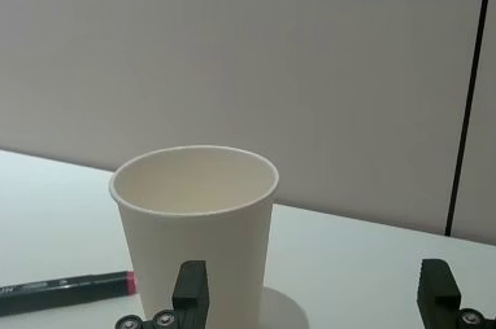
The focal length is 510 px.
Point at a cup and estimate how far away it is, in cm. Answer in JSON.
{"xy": [196, 244], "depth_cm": 24.1}
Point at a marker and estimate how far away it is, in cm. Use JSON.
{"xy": [8, 295], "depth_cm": 32.9}
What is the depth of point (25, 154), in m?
0.588
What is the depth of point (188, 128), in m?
0.494
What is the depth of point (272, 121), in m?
0.458
